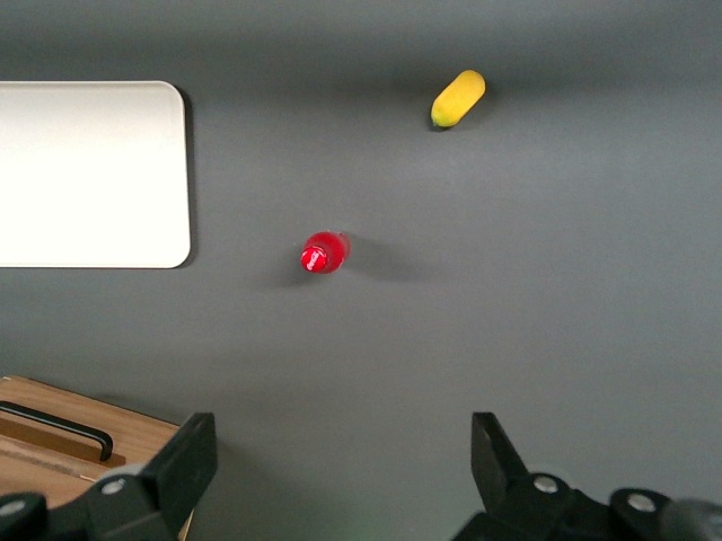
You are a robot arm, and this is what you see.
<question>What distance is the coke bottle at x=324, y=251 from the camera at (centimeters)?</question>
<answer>Approximately 47.3 cm.</answer>
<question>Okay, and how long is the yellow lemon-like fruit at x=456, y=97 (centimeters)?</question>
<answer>Approximately 8.5 cm.</answer>
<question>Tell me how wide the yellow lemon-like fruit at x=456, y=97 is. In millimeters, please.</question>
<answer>It's about 45 mm across.</answer>
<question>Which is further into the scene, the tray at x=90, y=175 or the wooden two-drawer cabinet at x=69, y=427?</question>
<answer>The tray is the farther one.</answer>
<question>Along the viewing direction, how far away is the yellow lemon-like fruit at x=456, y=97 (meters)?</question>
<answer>The yellow lemon-like fruit at x=456, y=97 sits about 0.568 m away.</answer>
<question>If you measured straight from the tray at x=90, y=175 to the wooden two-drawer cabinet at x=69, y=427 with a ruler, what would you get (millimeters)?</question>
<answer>The distance is about 354 mm.</answer>
